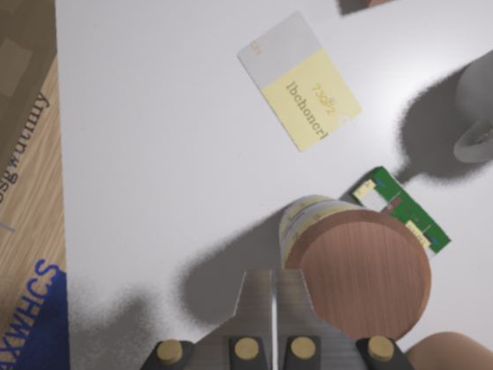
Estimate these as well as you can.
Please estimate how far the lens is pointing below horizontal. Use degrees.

85

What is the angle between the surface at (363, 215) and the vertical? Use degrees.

45

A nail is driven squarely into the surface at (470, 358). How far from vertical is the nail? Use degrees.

88

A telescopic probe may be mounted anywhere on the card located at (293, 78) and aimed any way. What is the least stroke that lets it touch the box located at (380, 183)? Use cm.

3.9

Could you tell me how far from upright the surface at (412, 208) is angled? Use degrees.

90

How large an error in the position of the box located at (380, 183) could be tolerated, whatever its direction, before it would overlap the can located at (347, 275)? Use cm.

1.0

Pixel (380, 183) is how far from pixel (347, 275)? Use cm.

13.0

